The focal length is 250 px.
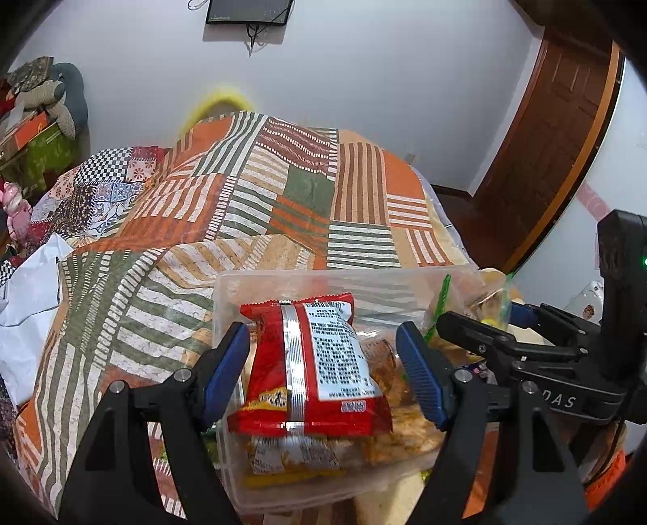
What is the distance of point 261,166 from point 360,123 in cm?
121.9

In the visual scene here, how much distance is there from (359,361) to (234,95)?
55.26 inches

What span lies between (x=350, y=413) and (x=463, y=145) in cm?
215.0

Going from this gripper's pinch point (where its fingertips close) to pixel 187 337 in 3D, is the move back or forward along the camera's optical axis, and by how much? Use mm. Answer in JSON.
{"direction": "forward", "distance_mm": 55}

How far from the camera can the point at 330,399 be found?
0.118 m

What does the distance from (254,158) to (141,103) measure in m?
1.167

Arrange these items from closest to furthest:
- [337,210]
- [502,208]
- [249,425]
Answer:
1. [249,425]
2. [337,210]
3. [502,208]

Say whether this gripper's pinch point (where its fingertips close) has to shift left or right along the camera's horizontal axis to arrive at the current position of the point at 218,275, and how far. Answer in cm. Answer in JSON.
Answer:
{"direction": "left", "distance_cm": 7.5}

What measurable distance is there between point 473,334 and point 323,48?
1441 millimetres

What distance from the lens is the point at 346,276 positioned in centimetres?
19.4

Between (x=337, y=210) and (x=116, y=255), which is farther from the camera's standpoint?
(x=337, y=210)

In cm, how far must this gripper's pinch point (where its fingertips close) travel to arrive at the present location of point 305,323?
2.6

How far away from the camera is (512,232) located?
1.564 metres

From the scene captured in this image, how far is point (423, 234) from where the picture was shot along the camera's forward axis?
48.1 centimetres

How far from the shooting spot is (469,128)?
4.961 ft

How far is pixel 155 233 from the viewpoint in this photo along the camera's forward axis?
303 mm

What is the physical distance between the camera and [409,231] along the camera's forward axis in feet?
1.583

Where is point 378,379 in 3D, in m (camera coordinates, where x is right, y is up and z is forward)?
(0.041, -0.091, 0.173)

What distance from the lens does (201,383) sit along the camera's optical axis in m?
0.070

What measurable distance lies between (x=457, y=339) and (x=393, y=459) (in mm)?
95

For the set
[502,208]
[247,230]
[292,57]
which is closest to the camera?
[247,230]

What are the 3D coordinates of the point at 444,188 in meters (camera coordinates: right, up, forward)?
(1.069, 0.651, 1.970)

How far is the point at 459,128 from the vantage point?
4.943 feet

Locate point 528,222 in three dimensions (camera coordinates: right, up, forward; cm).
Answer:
(155.1, 29.4, 140.6)

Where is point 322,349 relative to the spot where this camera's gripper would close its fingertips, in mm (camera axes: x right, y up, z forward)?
(-1, -17, 10)

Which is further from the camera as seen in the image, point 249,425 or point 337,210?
point 337,210

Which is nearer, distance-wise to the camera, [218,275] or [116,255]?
[218,275]
